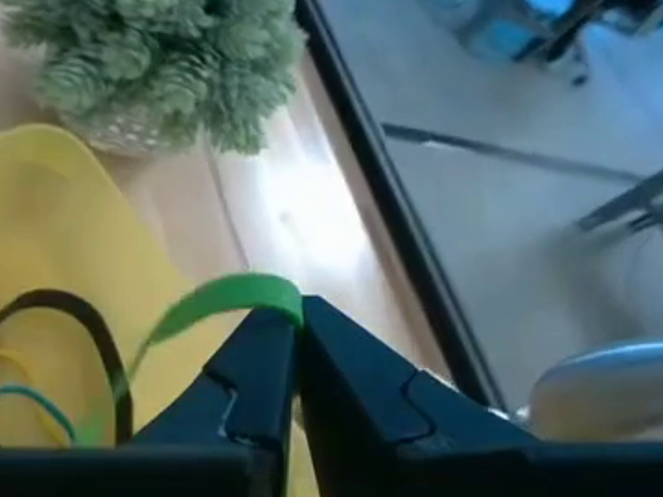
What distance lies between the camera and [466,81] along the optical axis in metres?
3.01

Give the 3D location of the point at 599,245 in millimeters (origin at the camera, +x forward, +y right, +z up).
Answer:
(2928, 1207, 17)

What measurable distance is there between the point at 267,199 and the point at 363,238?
0.08 meters

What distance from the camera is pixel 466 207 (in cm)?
239.4

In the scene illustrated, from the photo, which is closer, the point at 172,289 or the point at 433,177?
the point at 172,289

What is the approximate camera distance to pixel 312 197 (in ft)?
1.34

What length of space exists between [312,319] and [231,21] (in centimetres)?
18.4

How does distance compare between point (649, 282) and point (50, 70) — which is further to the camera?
point (649, 282)

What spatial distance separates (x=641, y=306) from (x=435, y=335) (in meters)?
2.77

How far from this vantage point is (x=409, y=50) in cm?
281.1

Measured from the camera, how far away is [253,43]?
9.74 inches

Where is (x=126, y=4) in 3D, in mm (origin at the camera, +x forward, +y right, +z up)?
(211, -76, 91)

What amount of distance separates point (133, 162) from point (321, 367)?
0.873 feet

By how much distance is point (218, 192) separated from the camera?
35.6cm

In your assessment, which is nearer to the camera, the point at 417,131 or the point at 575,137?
the point at 417,131

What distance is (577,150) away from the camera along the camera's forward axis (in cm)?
341.5

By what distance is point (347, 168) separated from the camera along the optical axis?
453 mm

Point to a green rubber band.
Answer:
[212, 306]
